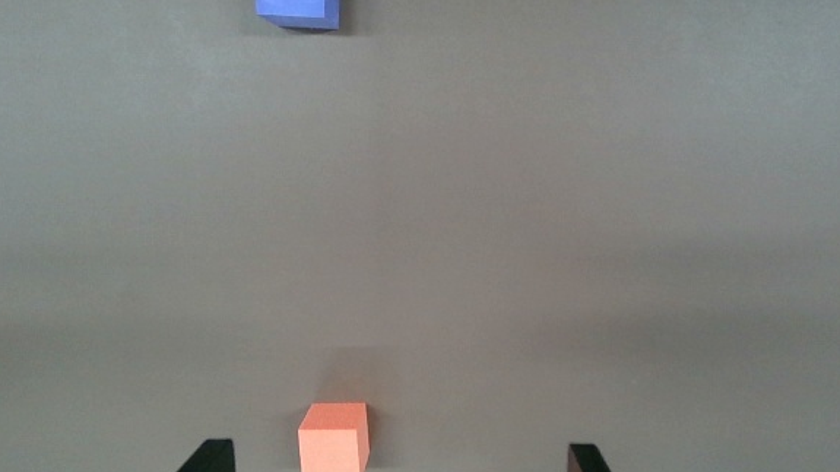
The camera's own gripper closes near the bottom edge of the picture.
Input: Forward distance along the tool axis, fingertips to the orange block at <333, 428>?
(A) 11.0 cm
(B) 25.9 cm
(C) 39.8 cm
(D) 16.9 cm
Output: C
Input: How far left/right must the TCP travel to sit in line with the orange block at <333, 428>?
(A) right by 9.8 cm
(B) left by 9.8 cm
Output: B
